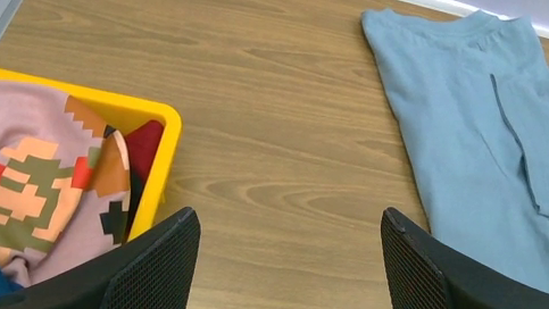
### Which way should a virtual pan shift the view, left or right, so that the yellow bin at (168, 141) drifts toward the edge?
right

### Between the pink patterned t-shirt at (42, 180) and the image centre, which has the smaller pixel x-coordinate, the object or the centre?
the object

